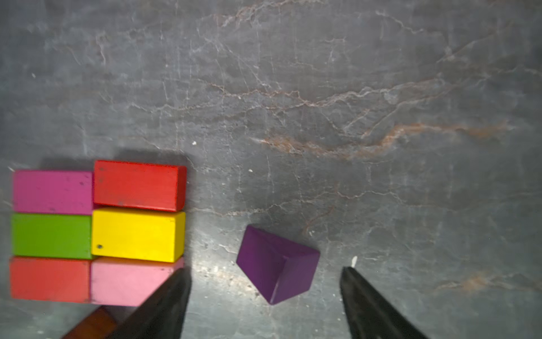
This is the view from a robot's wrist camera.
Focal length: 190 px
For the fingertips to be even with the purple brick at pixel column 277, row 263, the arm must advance 1.6 centimetres.
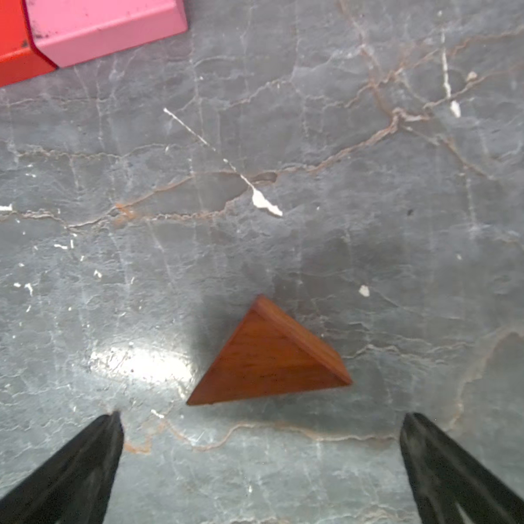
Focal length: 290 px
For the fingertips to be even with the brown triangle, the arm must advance 1.1 centimetres.
